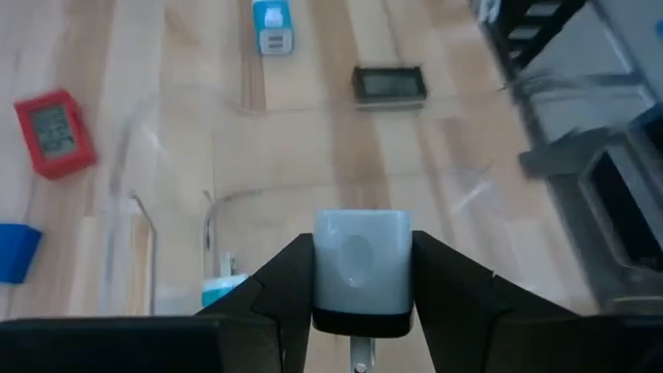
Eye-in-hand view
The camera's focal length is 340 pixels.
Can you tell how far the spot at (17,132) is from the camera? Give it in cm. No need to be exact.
25 cm
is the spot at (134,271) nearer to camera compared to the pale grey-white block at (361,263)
no
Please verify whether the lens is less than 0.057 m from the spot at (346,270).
no
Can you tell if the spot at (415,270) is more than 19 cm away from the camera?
no
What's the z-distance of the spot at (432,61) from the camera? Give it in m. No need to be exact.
0.33 m
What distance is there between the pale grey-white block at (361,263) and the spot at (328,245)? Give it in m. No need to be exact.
0.01 m
